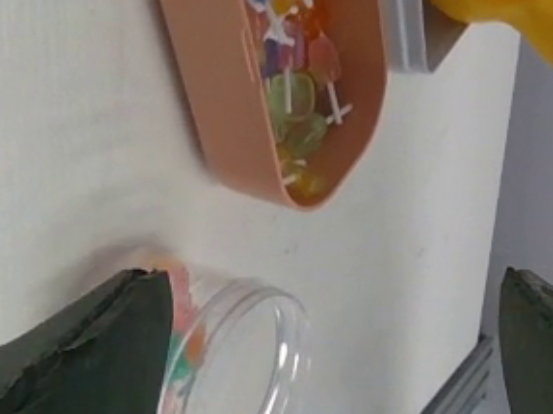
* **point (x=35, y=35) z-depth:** 10.7 in
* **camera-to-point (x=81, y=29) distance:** 11.3 in
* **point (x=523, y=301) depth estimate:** 5.0 in
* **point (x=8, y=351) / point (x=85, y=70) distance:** 8.0 in
